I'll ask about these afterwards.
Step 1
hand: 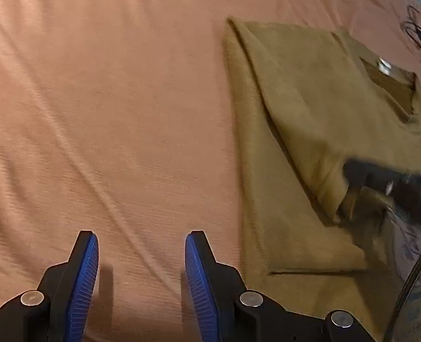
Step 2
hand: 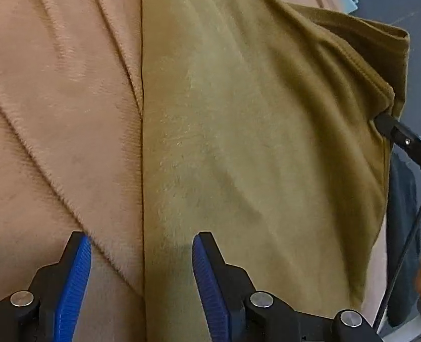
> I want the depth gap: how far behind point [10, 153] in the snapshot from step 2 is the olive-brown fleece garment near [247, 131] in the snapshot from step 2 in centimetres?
By about 9.0cm.
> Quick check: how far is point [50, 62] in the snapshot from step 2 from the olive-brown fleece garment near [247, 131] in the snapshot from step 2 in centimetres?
About 11.8cm apart.
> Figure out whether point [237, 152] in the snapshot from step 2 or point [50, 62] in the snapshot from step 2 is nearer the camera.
The nearer one is point [50, 62] in the snapshot from step 2.
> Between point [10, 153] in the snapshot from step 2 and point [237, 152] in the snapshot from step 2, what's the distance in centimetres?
approx 11.8cm
